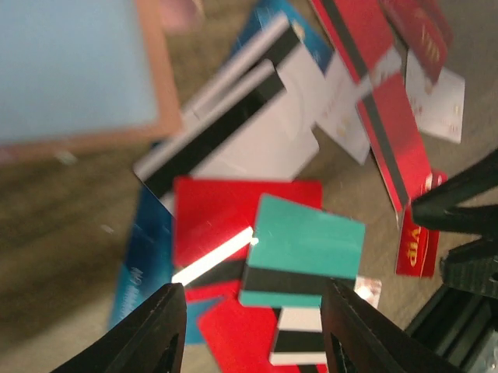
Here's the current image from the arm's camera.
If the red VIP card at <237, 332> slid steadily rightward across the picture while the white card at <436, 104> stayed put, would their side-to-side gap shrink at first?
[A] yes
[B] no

[A]

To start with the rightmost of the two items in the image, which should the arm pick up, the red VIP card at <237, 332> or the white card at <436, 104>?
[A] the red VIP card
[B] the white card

[B]

